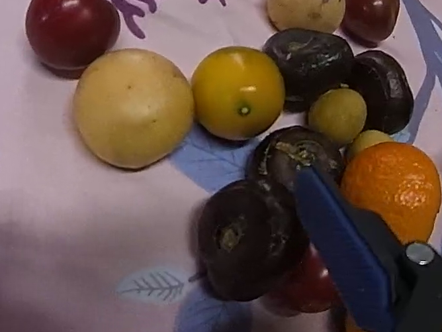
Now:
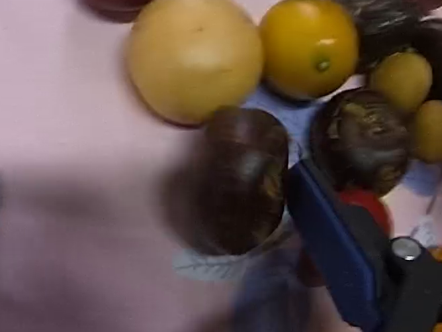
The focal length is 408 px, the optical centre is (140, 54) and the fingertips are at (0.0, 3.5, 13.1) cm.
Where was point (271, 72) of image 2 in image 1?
[202, 118]
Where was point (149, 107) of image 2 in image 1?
[94, 153]
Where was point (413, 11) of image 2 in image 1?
[342, 52]
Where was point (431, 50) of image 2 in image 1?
[366, 84]
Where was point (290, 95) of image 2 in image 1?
[224, 136]
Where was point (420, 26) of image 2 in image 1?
[356, 62]
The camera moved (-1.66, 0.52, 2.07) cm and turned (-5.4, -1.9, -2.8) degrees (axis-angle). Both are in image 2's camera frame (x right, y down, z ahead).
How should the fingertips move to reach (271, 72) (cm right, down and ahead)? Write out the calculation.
Match in image 1: (202, 118)
Lens distortion: small
With the camera's turn undone = (202, 118) rotated by (5.4, 1.9, 2.8) degrees = (213, 83)
Disparity in x = 213 - 271 = -58 px
Pixels from centre = 213 - 140 = 73 px
Depth = (focal length * move right - pixels from centre * move ahead) / disparity = (408 * (-1.66) - 73 * 2.07) / (-58) = (-677.28 - 151.11) / (-58) = -828.39 / (-58) = 14.3 cm
Right of the camera: about 4.8 cm
Down from the camera: about 0.7 cm
From the fingertips = (right, down, depth) - fingertips = (4.8, 0.7, 14.3) - (0.0, 3.5, 13.1) = (4.8, -2.8, 1.2) cm
Would closing now pinch that exact spot? no
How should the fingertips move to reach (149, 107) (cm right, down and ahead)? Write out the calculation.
Match in image 1: (94, 153)
Lens distortion: small
With the camera's turn undone = (94, 153) rotated by (5.4, 1.9, 2.8) degrees = (105, 111)
Disparity in x = 105 - 149 = -44 px
Pixels from centre = 105 - 140 = -35 px
Depth = (focal length * move right - pixels from centre * move ahead) / disparity = (408 * (-1.66) - (-35) * 2.07) / (-44) = (-677.28 - (-72.45)) / (-44) = -604.83 / (-44) = 13.7 cm
Right of the camera = (x - centre x) * depth / focal length = (149 - 140) * 13.7 / 408 = 0.3 cm
Down from the camera = (y - centre y) * depth / focal length = (107 - 54) * 13.7 / 408 = 1.8 cm
From the fingertips = (right, down, depth) - fingertips = (0.3, 1.8, 13.7) - (0.0, 3.5, 13.1) = (0.3, -1.7, 0.6) cm
Would closing now pinch that exact spot? maybe
